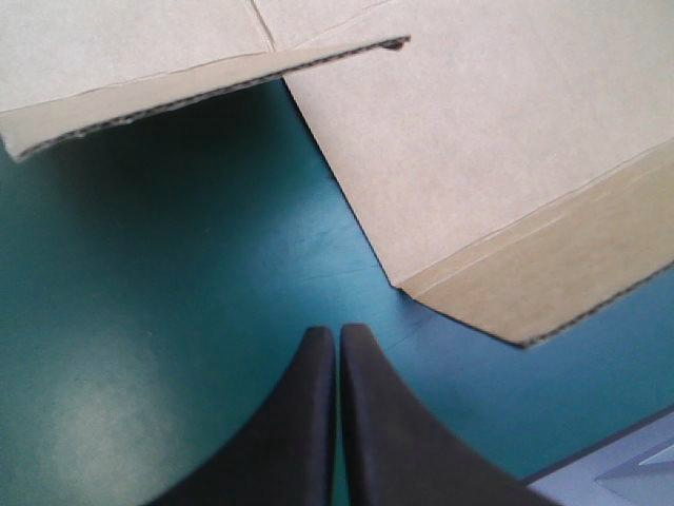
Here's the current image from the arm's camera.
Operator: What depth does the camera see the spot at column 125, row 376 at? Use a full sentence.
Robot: Seen from the camera, the spot at column 125, row 376 lies at a depth of 18.7 cm.
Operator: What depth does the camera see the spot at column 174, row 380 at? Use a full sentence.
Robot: Seen from the camera, the spot at column 174, row 380 lies at a depth of 18.8 cm.
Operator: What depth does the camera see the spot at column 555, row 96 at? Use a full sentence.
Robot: Seen from the camera, the spot at column 555, row 96 lies at a depth of 20.6 cm.
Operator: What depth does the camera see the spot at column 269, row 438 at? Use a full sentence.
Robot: Seen from the camera, the spot at column 269, row 438 lies at a depth of 7.4 cm.
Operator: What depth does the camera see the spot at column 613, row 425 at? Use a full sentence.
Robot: Seen from the camera, the spot at column 613, row 425 lies at a depth of 19.0 cm.
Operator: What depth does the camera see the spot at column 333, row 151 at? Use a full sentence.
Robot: Seen from the camera, the spot at column 333, row 151 lies at a depth of 20.0 cm.
